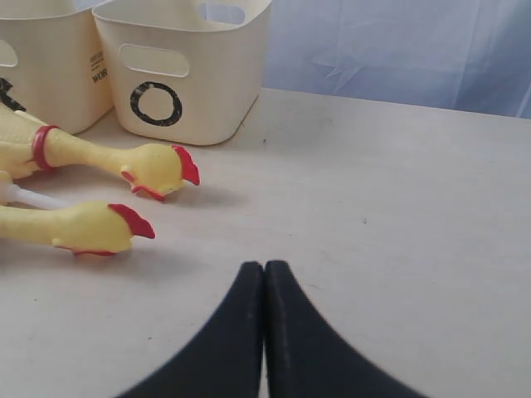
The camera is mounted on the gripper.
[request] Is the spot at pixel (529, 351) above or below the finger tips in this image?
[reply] Below.
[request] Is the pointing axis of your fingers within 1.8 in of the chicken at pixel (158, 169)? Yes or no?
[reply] No.
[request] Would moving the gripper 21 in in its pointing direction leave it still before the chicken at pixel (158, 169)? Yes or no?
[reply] No.
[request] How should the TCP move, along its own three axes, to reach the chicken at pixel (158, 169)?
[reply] Left 3.9 in, down 2.2 in and forward 10.8 in.
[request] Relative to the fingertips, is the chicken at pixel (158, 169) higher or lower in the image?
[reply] Higher.
